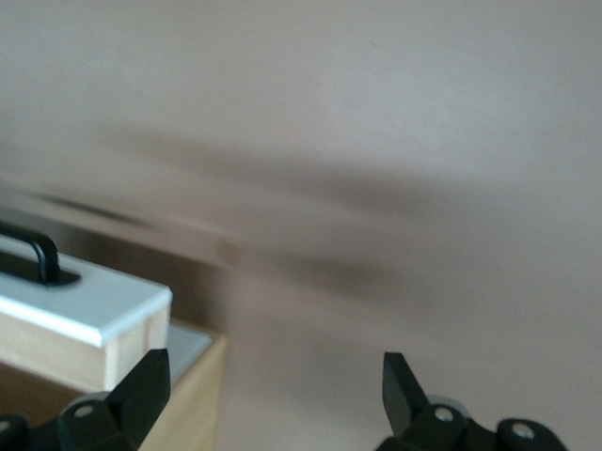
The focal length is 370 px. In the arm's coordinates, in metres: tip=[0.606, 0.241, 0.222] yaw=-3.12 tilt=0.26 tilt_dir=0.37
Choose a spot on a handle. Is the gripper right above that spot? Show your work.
Handle: pixel (49, 272)
Where the gripper would land: (344, 240)
Offset right in the picture ≈ -0.207 m
Offset up in the picture ≈ 0.004 m
Picture right, in the arm's axes = (cos(yaw), sin(yaw)) = (cos(-3.12), sin(-3.12)) = (-1.000, -0.022)
Picture up, in the arm's axes = (-sin(yaw), cos(yaw)) = (0.022, -1.000)
Move = offset right × picture right + offset up × picture up = -0.207 × (-1.000, -0.022) + 0.004 × (0.022, -1.000) = (0.207, 0.001) m
Target = tip + move = (0.606, 0.241) + (0.207, 0.001) = (0.813, 0.242) m
Distance to move = √(0.207² + 0.001²) = 0.207 m
Lined up (within 0.02 m)? 0.207 ≥ 0.02, so no
